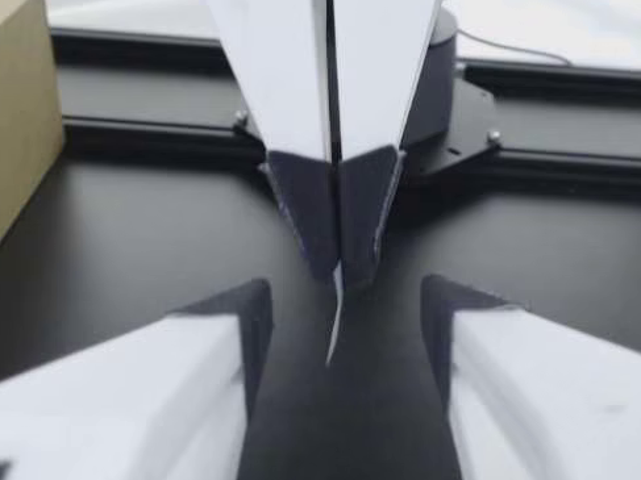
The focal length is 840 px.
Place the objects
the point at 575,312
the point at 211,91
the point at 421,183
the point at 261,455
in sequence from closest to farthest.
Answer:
the point at 261,455 < the point at 575,312 < the point at 421,183 < the point at 211,91

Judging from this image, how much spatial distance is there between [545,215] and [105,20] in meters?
0.491

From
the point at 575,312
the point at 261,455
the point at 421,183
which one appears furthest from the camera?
the point at 421,183

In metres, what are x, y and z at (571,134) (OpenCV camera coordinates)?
(0.202, -0.085, 0.669)

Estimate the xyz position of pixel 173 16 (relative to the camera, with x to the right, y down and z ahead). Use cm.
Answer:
(-14.7, -22.4, 85.0)

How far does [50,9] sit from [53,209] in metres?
0.363

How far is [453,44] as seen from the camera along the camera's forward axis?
58.7 cm

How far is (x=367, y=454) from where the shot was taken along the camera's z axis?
402 mm

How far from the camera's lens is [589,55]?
784 millimetres

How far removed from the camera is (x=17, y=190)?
55.0cm

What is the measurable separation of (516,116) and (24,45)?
0.381 metres

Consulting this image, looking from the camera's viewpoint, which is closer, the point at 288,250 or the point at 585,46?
the point at 288,250

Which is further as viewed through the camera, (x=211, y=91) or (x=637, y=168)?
(x=211, y=91)

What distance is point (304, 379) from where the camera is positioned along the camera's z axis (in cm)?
44.2

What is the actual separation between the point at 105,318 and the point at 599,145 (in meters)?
0.402

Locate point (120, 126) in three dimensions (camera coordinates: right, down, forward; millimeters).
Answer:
(-147, -83, 627)

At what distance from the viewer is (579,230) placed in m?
0.560

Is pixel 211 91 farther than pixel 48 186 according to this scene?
Yes

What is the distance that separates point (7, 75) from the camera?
0.516m

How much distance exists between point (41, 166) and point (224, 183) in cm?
12.5

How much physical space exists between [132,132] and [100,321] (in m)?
0.195

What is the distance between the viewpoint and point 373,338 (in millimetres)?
469

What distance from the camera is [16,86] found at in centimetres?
53.2
